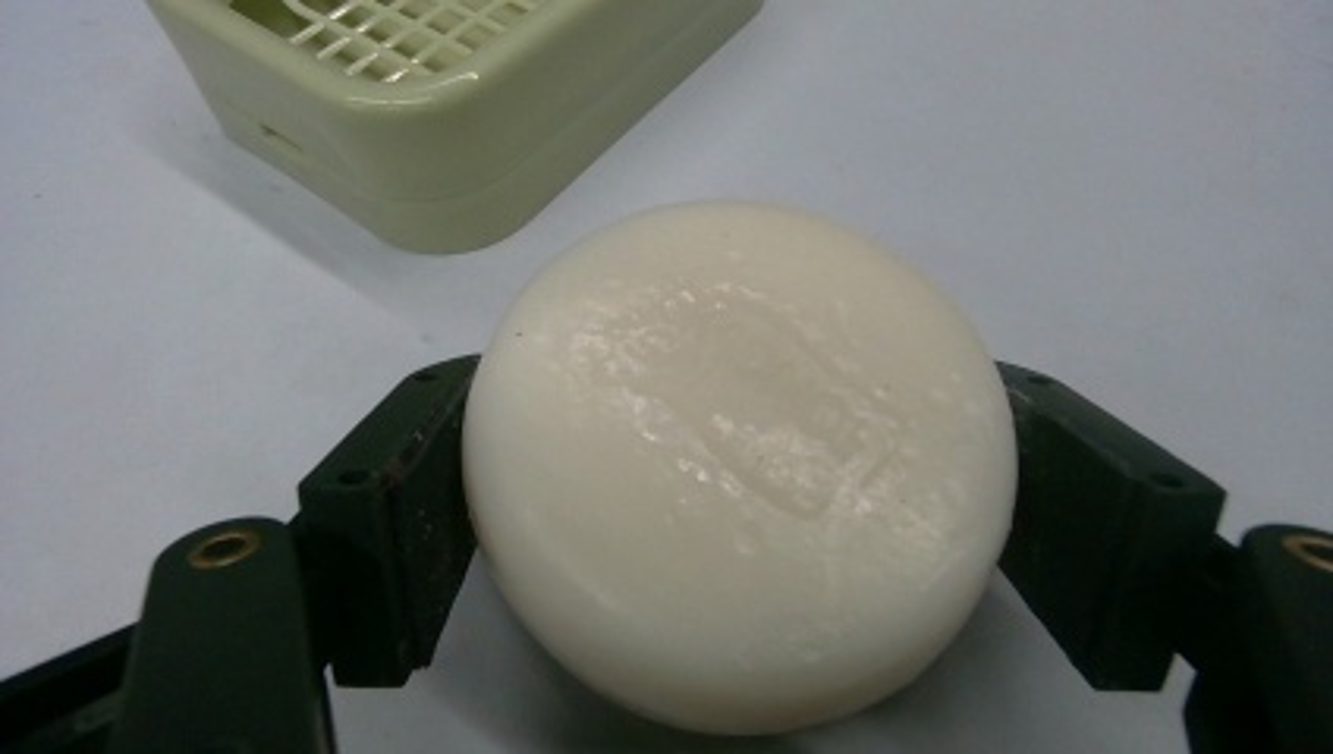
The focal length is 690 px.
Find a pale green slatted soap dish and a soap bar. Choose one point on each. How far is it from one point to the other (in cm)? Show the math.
Pale green slatted soap dish: pixel (432, 108), depth ≈ 10.9 cm
Soap bar: pixel (743, 463), depth ≈ 6.7 cm
Gap across the image ≈ 6.8 cm
Depth gap = 10.9 - 6.7 = 4.2 cm
Distance = √(gap across the image² + depth gap²) = √(6.8² + 4.2²) = 8.0 cm
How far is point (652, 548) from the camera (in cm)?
6.4
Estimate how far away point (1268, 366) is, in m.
0.119
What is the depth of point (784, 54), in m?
0.163
